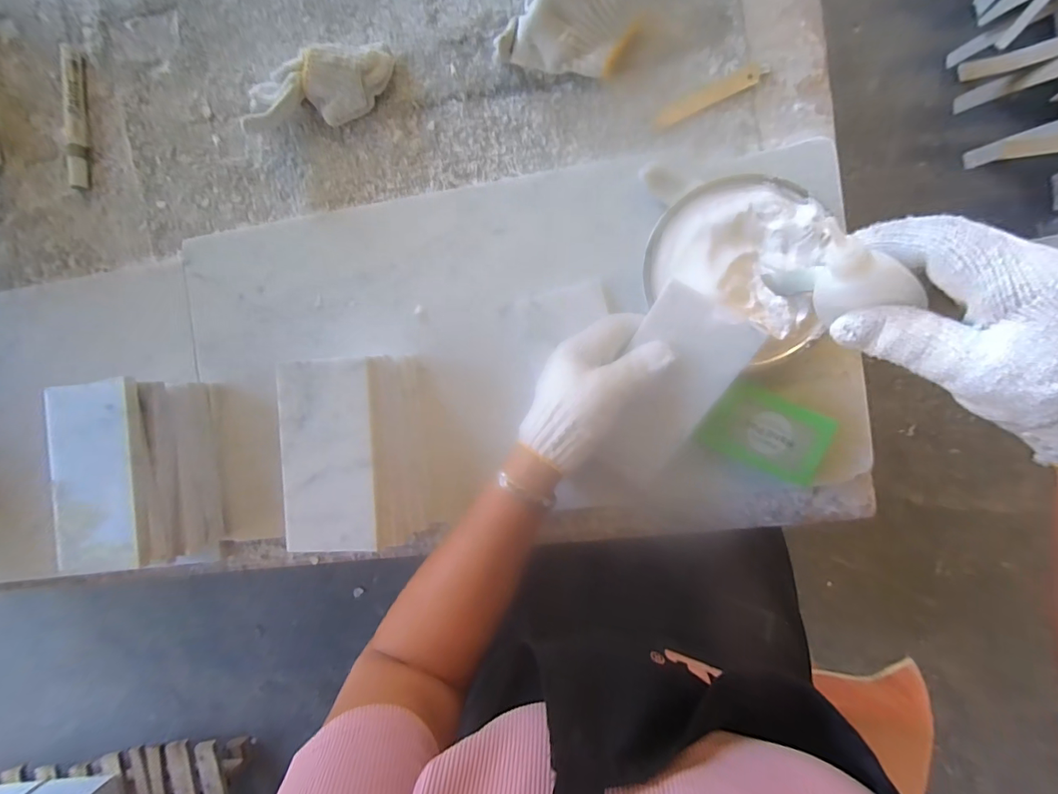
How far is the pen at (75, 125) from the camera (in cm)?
46.7
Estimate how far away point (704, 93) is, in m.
0.395
